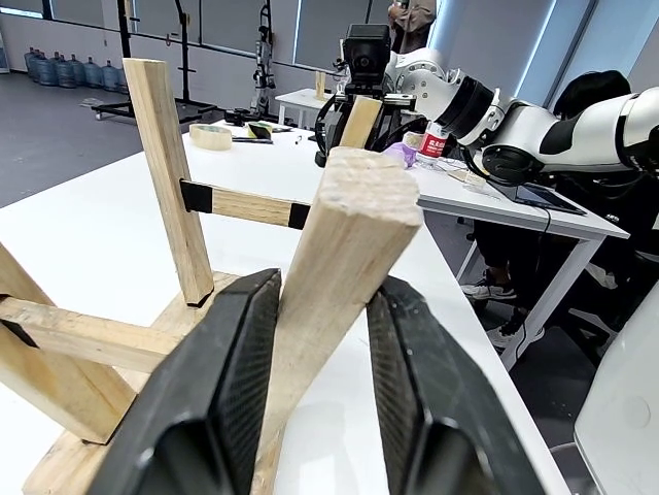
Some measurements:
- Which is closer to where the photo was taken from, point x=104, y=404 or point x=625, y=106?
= point x=104, y=404
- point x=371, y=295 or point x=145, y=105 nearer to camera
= point x=371, y=295
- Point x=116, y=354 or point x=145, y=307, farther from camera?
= point x=145, y=307
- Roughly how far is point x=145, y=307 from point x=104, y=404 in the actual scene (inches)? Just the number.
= 6.0
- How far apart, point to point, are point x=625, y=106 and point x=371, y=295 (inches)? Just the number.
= 14.8
